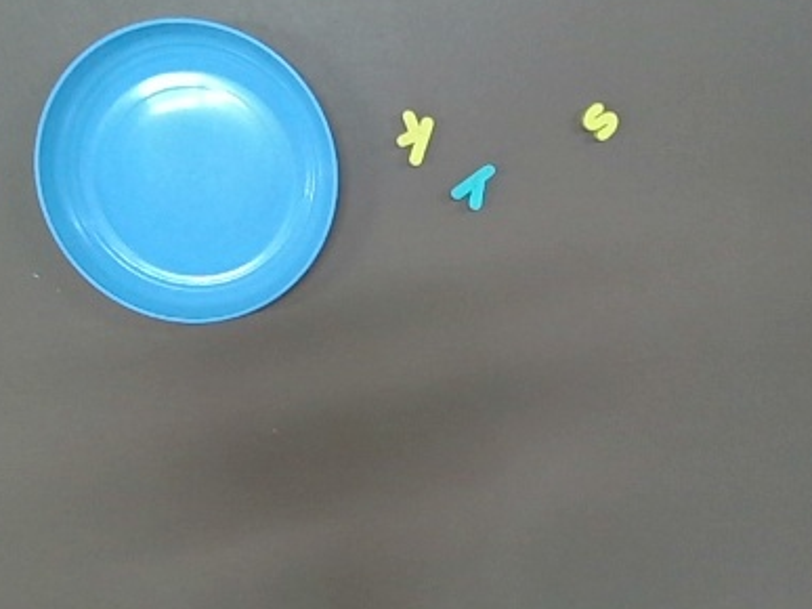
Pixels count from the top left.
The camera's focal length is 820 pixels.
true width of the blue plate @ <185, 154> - 7.8 in
